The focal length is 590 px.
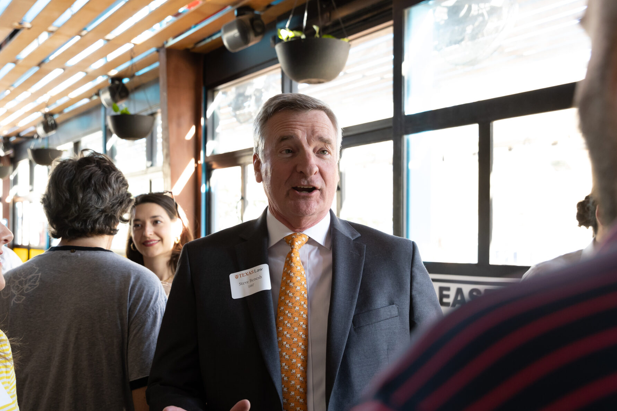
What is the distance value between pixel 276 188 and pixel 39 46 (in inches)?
229

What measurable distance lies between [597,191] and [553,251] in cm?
354

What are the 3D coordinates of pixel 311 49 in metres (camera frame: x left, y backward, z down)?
(-0.01, -4.10, -1.07)

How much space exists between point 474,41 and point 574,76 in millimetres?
868

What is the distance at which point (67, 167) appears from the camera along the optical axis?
2.27m

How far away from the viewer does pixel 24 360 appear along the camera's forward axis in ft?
6.55

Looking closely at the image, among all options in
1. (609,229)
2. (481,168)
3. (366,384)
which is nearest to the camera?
(609,229)

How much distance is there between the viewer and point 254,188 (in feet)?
21.8

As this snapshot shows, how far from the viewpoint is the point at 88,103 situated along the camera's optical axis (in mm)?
9917

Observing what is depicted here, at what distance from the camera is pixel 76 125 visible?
1067 cm

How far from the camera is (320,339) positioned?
178 centimetres

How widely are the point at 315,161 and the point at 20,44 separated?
19.6 ft

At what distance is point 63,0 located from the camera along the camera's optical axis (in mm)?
5431

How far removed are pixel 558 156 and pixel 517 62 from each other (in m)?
0.69

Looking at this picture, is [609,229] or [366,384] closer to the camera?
[609,229]

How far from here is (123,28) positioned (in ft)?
20.2

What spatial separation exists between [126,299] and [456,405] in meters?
1.80

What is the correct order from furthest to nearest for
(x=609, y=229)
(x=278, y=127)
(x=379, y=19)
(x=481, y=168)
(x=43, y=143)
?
(x=43, y=143), (x=379, y=19), (x=481, y=168), (x=278, y=127), (x=609, y=229)

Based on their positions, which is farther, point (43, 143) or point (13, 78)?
point (43, 143)

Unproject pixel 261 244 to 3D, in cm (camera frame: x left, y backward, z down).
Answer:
(16, -194, 13)

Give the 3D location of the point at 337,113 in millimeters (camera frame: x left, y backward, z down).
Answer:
(-267, -5606, -867)

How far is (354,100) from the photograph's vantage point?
5381mm

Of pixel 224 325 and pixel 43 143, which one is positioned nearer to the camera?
pixel 224 325
